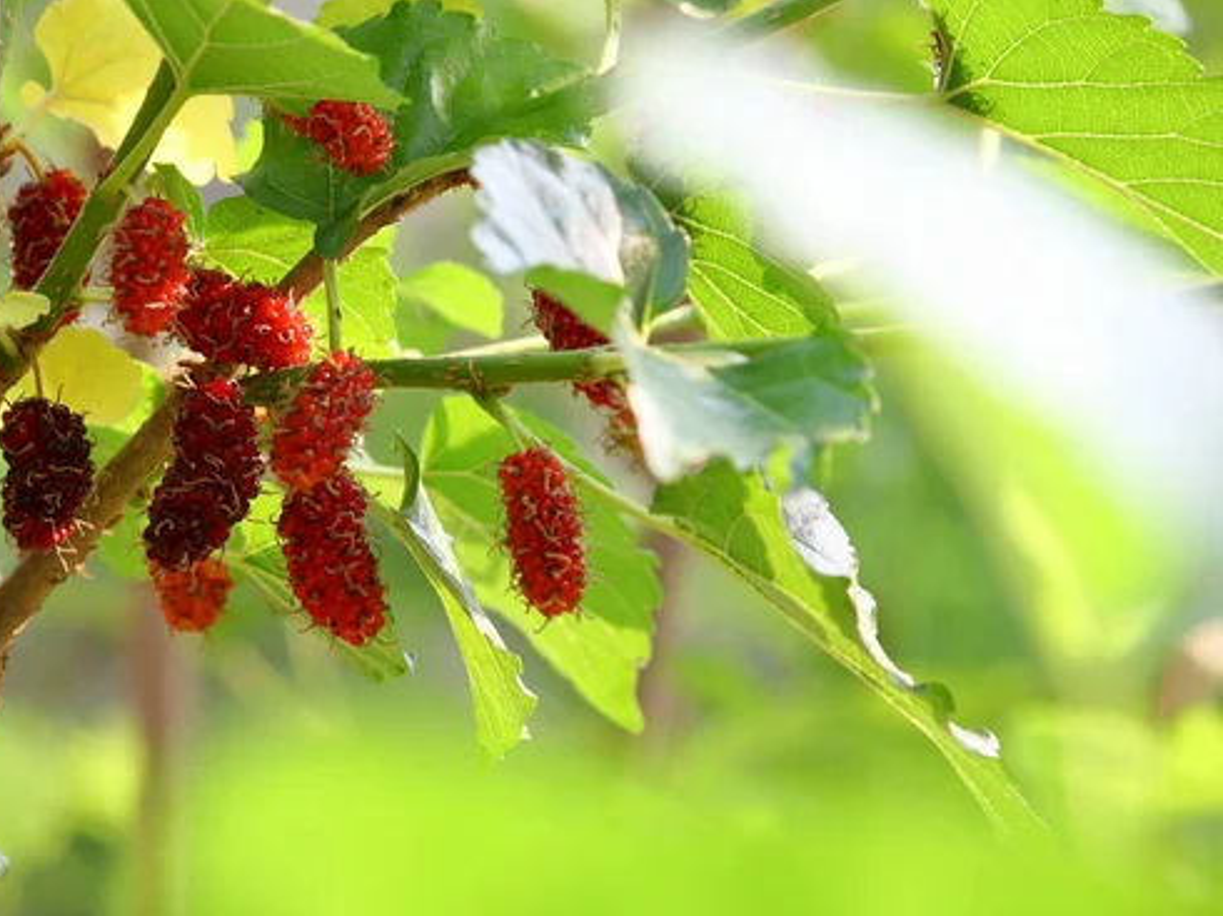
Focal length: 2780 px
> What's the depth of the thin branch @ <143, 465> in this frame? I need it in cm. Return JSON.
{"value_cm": 36.7}
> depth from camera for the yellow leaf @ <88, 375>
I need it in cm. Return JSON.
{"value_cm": 38.4}
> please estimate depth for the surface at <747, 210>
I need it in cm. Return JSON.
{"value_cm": 37.5}
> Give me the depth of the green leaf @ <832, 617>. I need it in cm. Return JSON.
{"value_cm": 33.1}
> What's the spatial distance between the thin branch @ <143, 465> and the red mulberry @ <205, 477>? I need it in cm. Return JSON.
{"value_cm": 2.8}
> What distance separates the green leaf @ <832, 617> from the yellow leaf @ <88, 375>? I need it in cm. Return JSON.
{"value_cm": 11.4}
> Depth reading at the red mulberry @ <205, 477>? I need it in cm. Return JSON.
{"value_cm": 34.0}
